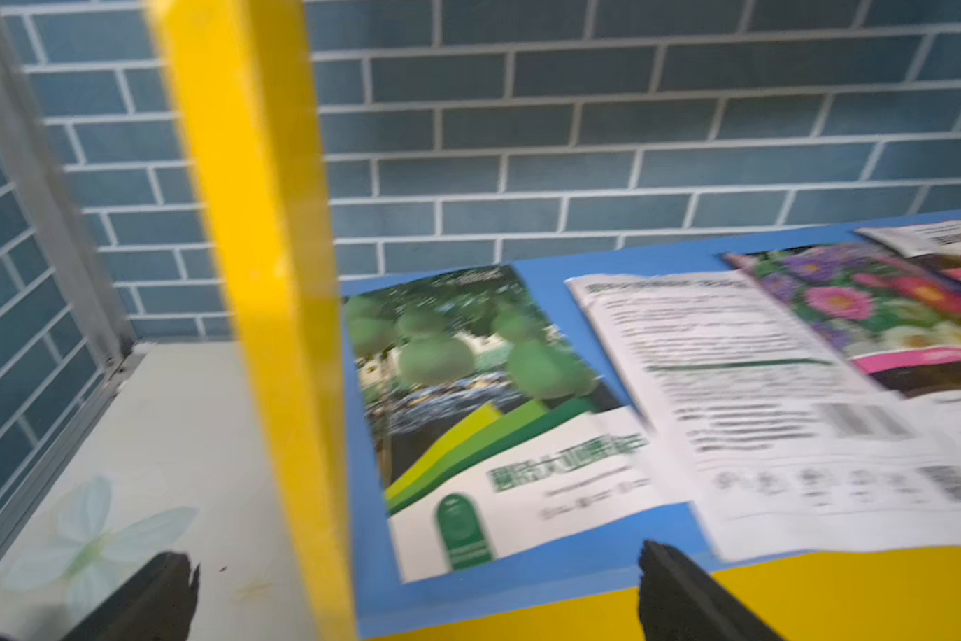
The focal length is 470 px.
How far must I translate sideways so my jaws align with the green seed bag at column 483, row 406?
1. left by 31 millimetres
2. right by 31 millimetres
2
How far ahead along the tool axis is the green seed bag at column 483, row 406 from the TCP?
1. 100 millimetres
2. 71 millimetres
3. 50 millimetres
1
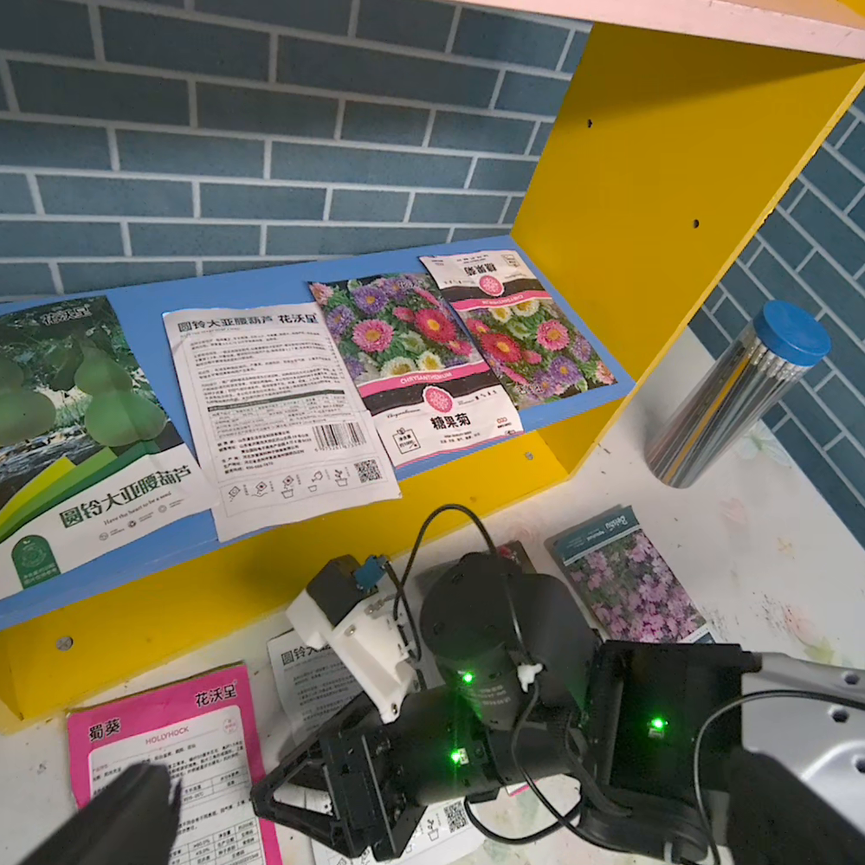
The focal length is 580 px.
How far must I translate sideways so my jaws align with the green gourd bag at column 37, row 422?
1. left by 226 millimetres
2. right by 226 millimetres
1
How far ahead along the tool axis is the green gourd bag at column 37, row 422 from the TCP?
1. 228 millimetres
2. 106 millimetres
1
